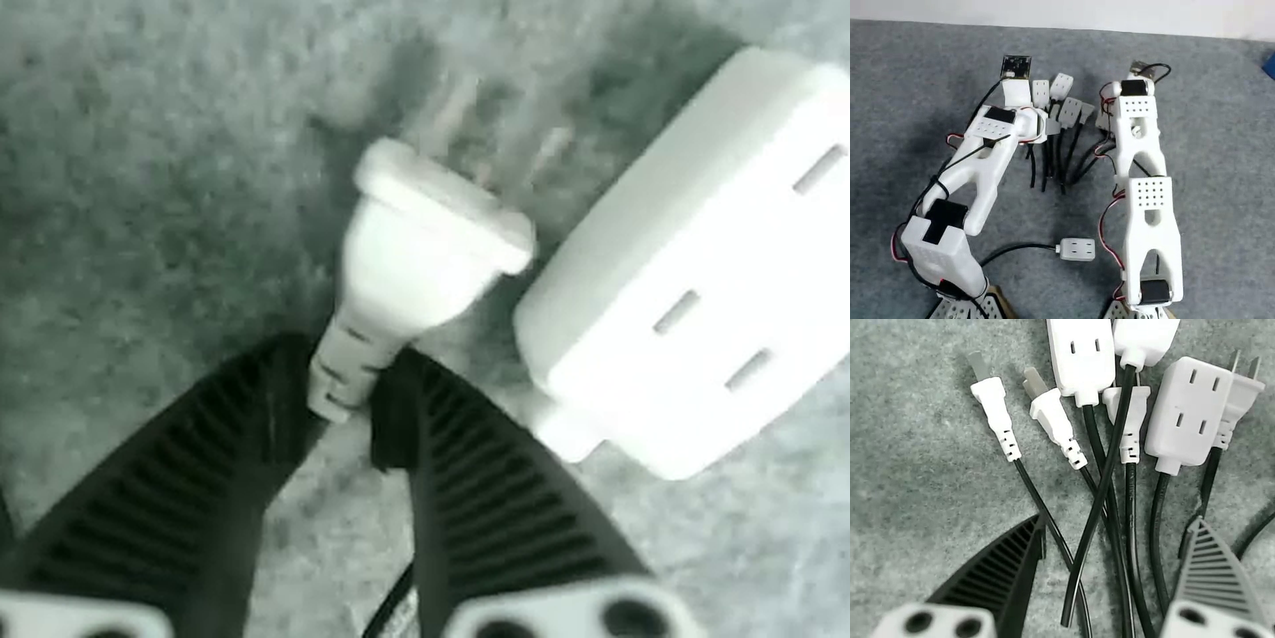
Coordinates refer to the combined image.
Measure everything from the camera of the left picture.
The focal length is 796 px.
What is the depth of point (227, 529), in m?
0.092
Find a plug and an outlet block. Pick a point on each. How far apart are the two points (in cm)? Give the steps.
Plug: at (420, 245), depth ≈ 11.6 cm
Outlet block: at (718, 268), depth ≈ 11.2 cm
Difference across the image ≈ 4.1 cm
Depth difference = 11.6 − 11.2 = 0.4 cm
Distance = √(difference across the image² + depth difference²) = √(4.1² + 0.4²) = 4.1 cm
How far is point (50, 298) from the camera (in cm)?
14.0
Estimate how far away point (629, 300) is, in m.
0.114
